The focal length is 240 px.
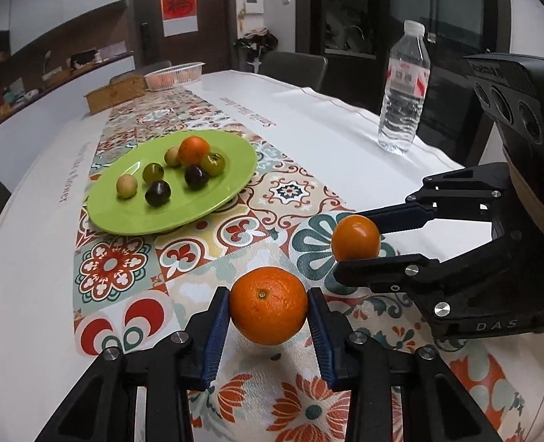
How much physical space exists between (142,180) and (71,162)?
11.44 inches

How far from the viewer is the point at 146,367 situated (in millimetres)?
62

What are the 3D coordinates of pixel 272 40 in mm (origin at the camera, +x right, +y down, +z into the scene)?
(10, -1603, 1657)

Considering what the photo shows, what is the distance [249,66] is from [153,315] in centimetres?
228.2

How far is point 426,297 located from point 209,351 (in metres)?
0.09

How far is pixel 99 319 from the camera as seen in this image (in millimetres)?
142

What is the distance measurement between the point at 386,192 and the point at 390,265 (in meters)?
0.17

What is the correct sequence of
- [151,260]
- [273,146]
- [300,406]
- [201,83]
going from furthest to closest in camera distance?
[201,83], [273,146], [151,260], [300,406]

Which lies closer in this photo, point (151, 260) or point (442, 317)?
point (442, 317)

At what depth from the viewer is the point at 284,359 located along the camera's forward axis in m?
0.13

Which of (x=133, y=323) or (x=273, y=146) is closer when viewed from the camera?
(x=133, y=323)

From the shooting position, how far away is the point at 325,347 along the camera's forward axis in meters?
0.08

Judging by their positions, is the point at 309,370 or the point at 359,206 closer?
the point at 309,370

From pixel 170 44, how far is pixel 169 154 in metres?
2.22

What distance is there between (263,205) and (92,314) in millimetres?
190

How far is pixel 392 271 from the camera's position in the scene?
109 mm

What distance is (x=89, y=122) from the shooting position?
0.59 meters

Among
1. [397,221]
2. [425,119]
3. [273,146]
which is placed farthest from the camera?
[425,119]

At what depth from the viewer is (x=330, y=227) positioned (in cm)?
21.4

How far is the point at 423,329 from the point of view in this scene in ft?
0.45

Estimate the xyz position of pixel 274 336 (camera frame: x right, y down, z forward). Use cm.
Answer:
(0.1, 5.3, 10.1)

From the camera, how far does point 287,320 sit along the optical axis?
10.1 cm

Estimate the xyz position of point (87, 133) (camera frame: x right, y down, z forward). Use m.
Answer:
(-0.532, -0.264, 0.501)
